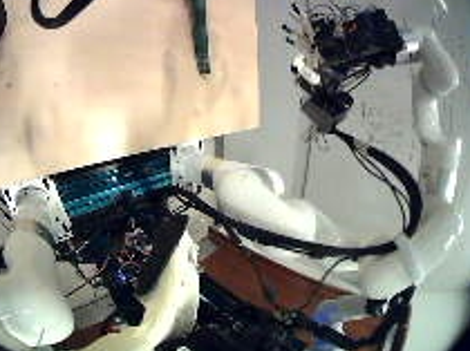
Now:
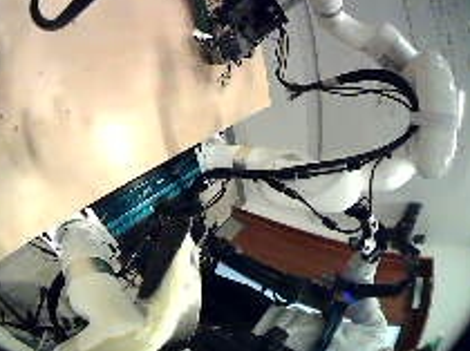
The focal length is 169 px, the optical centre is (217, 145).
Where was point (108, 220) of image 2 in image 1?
[68, 198]
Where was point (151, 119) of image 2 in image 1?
[130, 110]
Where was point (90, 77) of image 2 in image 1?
[86, 57]
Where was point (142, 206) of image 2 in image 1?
[104, 195]
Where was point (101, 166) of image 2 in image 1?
[73, 140]
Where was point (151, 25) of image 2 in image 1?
[152, 26]
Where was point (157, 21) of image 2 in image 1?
[160, 23]
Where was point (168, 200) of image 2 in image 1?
[132, 196]
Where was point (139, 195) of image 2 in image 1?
[104, 183]
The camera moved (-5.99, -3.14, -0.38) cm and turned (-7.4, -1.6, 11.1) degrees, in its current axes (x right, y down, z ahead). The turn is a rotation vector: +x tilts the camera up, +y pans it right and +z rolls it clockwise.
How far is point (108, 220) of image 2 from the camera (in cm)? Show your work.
Match in image 1: (68, 198)
Lens distortion: too large to triangulate
Depth by eye ≈ 34.5 cm
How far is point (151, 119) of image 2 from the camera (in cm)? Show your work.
Match in image 1: (130, 110)
Lens distortion: too large to triangulate
Depth by eye ≈ 36.3 cm
